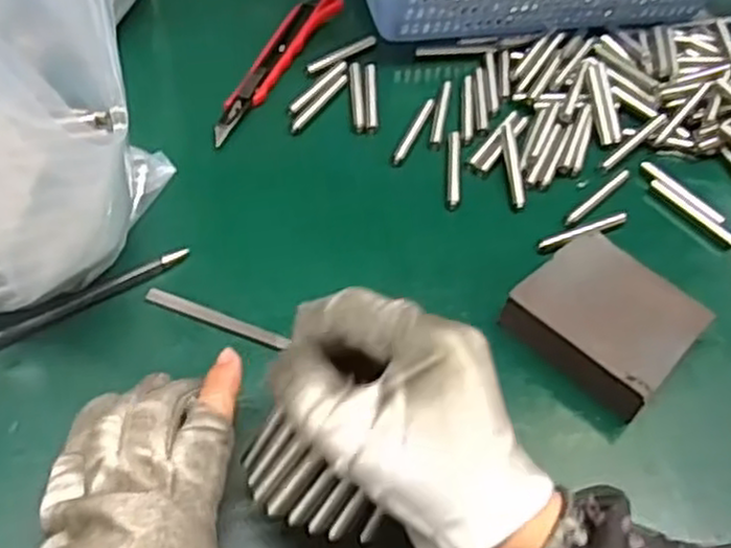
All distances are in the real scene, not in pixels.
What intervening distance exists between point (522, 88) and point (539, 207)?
0.336 feet

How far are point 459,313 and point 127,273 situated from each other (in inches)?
6.87

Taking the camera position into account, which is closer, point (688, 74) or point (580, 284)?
point (580, 284)

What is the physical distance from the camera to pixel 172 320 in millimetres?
398

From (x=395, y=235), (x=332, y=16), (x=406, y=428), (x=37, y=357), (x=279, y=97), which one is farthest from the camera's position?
(x=332, y=16)

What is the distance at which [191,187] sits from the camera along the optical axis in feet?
1.48

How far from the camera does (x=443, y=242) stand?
1.460 ft

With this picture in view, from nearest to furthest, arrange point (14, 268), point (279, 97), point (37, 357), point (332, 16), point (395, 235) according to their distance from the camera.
1. point (14, 268)
2. point (37, 357)
3. point (395, 235)
4. point (279, 97)
5. point (332, 16)

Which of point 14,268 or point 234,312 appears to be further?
point 234,312

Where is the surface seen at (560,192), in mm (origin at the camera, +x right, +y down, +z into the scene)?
(116, -48, 474)

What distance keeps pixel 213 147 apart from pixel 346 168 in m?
0.08

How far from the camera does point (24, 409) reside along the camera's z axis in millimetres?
360

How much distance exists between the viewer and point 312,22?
1.764ft

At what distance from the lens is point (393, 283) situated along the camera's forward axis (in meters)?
0.43

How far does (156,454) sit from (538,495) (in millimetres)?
145

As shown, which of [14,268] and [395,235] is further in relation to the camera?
[395,235]

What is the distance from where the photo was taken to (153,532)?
0.28 metres

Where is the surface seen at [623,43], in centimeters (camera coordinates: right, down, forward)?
(17.7, -15.8, 54.5)

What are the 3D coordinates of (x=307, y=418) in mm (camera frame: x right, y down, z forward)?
(-20, 51, 277)

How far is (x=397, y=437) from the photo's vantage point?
27.0 centimetres

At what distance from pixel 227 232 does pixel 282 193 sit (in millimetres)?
43

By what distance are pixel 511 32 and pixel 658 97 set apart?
0.359 feet

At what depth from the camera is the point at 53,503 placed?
1.009 ft
